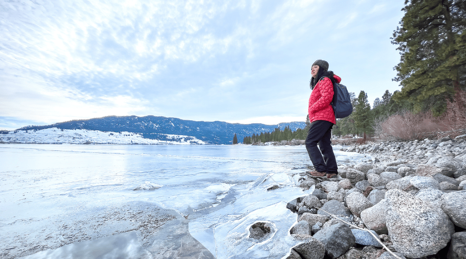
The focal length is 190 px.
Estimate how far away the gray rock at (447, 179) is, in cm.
237.2
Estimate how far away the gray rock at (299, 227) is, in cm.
181.2
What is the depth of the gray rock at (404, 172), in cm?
318.4
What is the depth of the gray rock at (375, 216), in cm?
167.3
